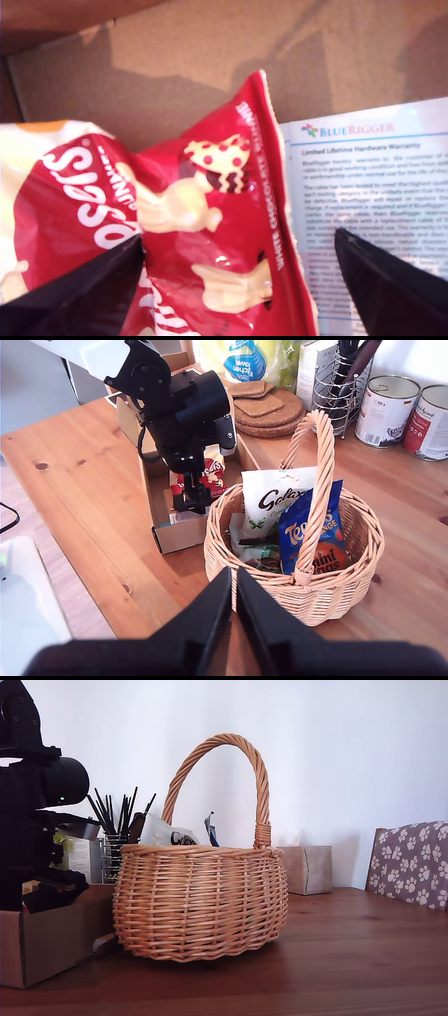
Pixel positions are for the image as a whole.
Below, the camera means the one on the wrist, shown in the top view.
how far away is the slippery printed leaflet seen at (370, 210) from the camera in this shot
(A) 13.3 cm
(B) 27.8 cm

(A) 13.3 cm

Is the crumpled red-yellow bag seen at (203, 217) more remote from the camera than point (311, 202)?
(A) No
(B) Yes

(A) No

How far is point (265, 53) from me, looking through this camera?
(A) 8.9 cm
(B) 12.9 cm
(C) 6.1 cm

(B) 12.9 cm

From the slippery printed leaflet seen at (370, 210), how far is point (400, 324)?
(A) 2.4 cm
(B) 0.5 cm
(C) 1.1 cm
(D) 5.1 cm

(D) 5.1 cm

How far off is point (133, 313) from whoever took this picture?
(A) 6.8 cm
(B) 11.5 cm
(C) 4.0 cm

(B) 11.5 cm

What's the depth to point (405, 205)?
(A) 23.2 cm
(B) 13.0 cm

(B) 13.0 cm

